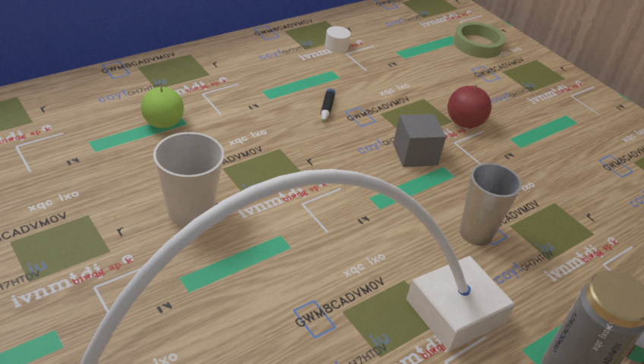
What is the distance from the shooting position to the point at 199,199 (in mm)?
842

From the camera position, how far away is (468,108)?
106.9cm

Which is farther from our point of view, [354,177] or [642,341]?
[642,341]

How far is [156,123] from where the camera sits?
1.000m

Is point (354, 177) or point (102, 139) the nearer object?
point (354, 177)

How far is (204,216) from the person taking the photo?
18.25 inches

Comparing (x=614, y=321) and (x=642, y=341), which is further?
(x=642, y=341)

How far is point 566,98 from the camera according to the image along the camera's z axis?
1.216 metres

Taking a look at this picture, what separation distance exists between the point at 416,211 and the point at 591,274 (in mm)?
396

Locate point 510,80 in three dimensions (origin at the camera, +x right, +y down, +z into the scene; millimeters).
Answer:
(348, -188, 1241)

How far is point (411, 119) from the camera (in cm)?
101.7

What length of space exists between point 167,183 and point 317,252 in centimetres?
20.9

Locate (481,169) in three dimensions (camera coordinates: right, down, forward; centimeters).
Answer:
(20.9, -1.6, 88.5)

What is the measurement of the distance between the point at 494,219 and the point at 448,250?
190 millimetres

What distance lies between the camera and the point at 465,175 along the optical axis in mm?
1021

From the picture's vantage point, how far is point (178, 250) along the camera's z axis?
1.516 ft

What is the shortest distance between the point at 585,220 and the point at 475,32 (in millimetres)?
522

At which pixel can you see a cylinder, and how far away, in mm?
(337, 39), 1228 mm
